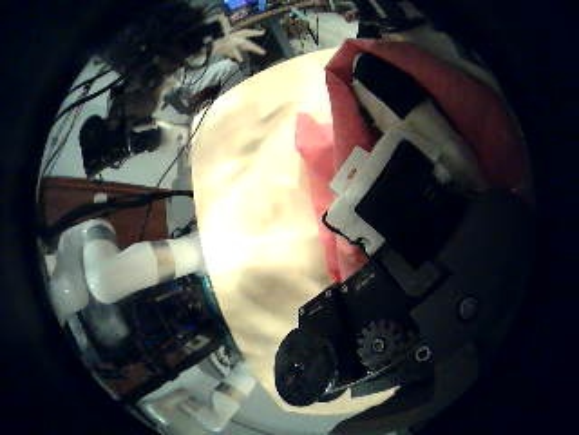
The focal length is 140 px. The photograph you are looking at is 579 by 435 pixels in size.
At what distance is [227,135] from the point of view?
280mm

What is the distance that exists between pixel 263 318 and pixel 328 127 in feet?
1.253

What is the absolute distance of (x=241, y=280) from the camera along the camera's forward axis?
0.841ft

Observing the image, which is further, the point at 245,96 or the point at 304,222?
the point at 245,96

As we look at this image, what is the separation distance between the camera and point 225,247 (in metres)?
0.271

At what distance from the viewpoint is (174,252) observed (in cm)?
24.4

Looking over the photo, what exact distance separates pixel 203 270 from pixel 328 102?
482 millimetres

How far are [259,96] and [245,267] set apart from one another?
378 millimetres

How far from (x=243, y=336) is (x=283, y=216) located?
31.8cm

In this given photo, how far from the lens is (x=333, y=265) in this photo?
0.599 ft

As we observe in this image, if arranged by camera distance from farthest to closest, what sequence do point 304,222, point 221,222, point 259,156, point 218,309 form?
point 218,309 > point 221,222 > point 259,156 > point 304,222

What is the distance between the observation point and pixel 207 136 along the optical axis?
0.308m

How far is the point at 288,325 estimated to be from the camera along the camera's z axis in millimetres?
219

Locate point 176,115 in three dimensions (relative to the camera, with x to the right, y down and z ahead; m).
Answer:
(-1.487, -1.352, 1.265)

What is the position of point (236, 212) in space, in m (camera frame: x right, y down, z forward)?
(-0.096, -0.002, 0.261)

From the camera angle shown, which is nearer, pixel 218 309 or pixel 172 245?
pixel 172 245

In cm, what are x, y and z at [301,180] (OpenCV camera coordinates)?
(2.6, -5.4, 21.7)

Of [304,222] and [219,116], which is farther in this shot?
[219,116]

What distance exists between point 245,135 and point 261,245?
0.754 ft

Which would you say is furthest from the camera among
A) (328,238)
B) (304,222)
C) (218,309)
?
(218,309)

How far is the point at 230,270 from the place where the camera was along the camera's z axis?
0.266m

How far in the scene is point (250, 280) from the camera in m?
0.248

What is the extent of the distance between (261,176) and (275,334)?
323 millimetres
